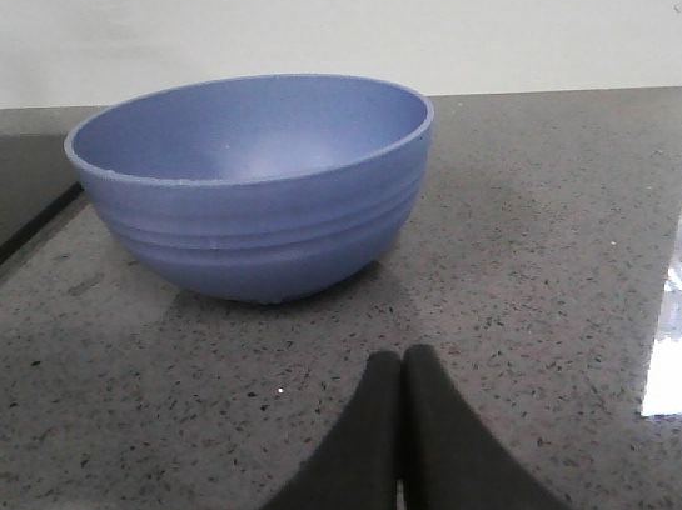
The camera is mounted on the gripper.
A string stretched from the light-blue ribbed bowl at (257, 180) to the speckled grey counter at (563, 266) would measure 15.4 centimeters.
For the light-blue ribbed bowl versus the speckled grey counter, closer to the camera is the light-blue ribbed bowl.
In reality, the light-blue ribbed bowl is 12.1 centimeters wide.
